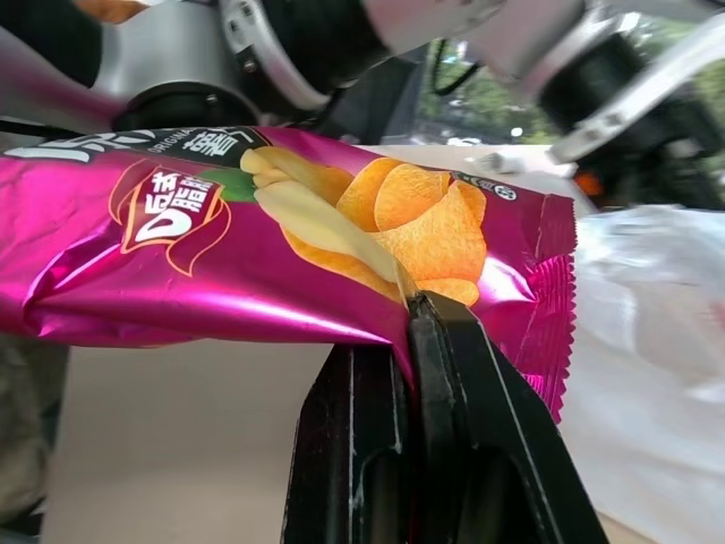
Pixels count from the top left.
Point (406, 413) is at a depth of 6.0cm.
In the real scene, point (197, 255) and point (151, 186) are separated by 2.3cm, point to point.
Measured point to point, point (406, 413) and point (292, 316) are 2.1cm apart.
